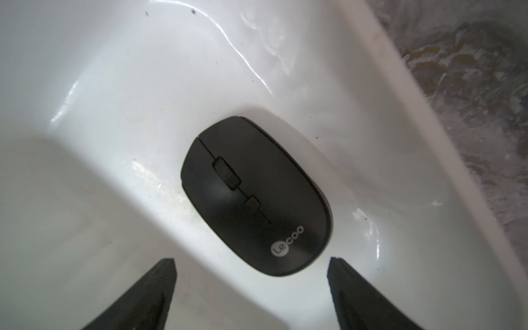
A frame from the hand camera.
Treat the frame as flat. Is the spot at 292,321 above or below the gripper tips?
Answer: below
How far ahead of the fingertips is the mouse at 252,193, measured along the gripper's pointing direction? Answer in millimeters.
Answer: 21
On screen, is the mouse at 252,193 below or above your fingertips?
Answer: above
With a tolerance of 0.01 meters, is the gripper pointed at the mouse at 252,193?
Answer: no
